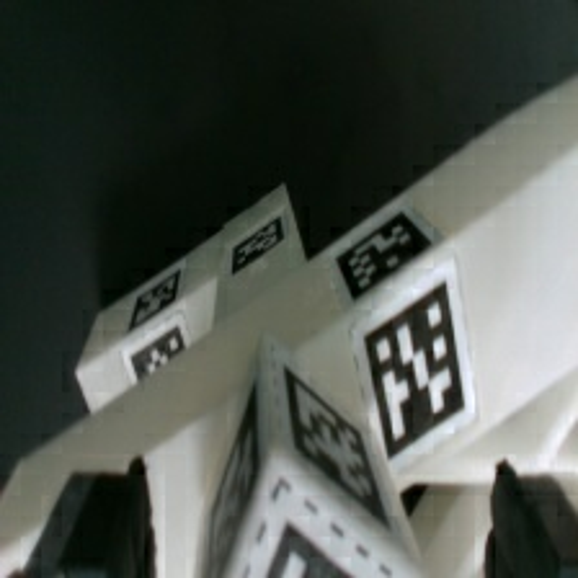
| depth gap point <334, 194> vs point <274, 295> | 7.8 centimetres |
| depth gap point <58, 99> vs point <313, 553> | 10.6 centimetres |
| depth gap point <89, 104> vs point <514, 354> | 7.5 centimetres |
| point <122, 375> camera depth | 16.1 centimetres |
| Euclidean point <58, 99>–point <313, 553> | 16.0 centimetres |
